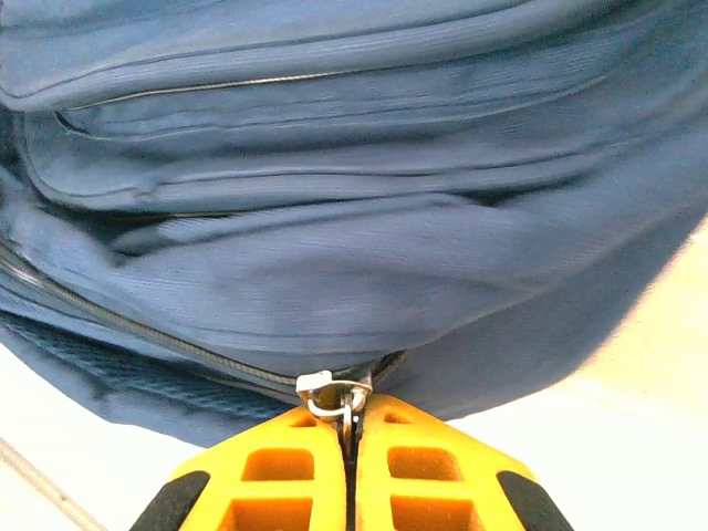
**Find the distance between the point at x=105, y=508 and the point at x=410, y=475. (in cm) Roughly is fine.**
24 cm

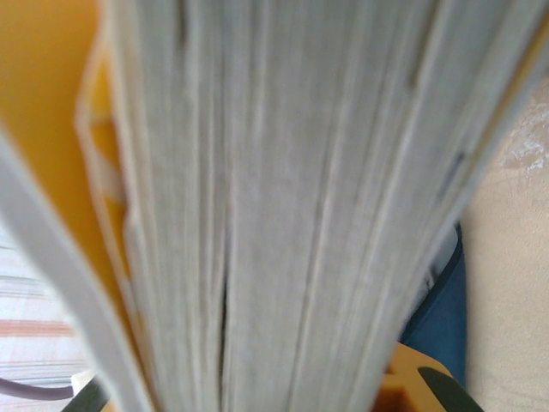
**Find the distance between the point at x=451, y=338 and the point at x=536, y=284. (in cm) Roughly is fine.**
7 cm

